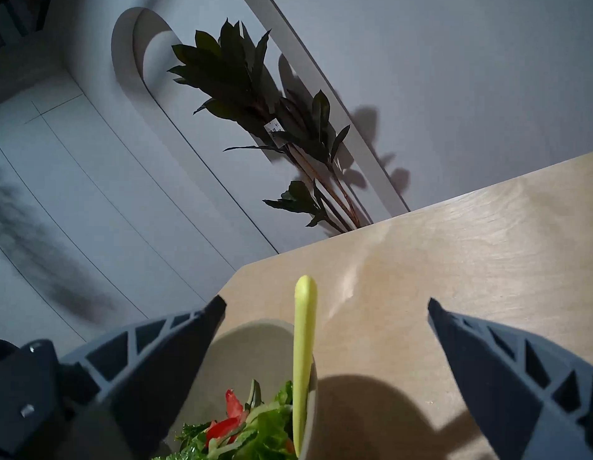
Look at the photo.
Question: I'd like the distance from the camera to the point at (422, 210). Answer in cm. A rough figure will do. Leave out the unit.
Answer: 42

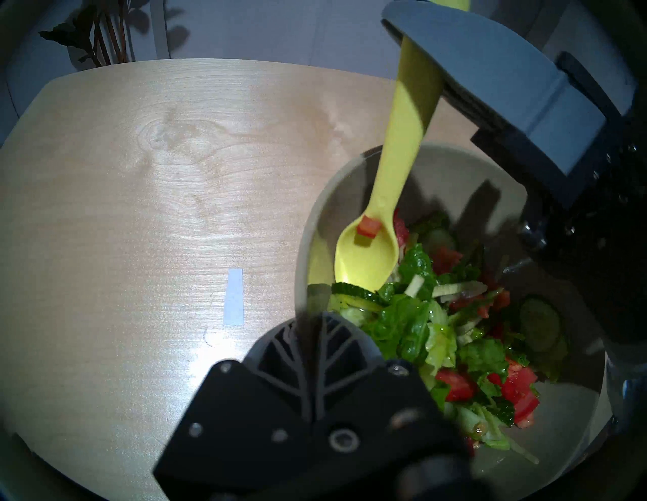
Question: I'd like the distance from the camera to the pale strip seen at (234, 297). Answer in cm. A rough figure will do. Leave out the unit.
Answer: 17

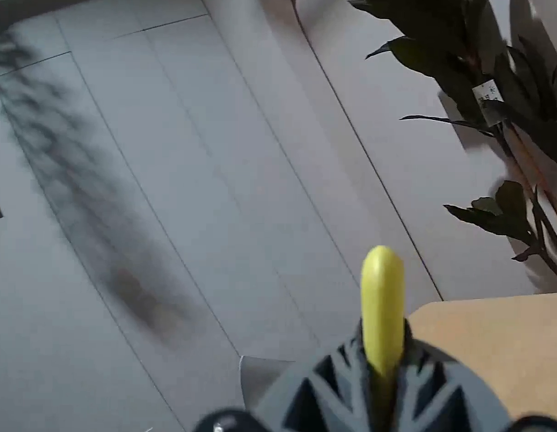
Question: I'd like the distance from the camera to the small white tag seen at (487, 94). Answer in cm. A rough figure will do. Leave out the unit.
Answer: 120

